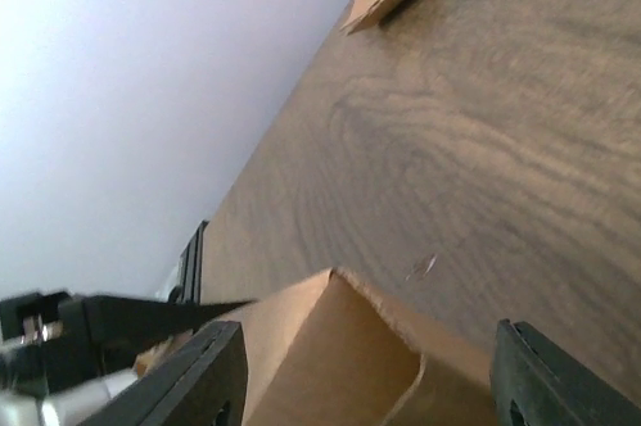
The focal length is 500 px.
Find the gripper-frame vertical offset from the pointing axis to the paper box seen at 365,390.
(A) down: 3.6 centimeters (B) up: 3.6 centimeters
(A) down: 3.6 centimeters
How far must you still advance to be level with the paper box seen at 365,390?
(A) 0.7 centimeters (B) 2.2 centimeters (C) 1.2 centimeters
(B) 2.2 centimeters
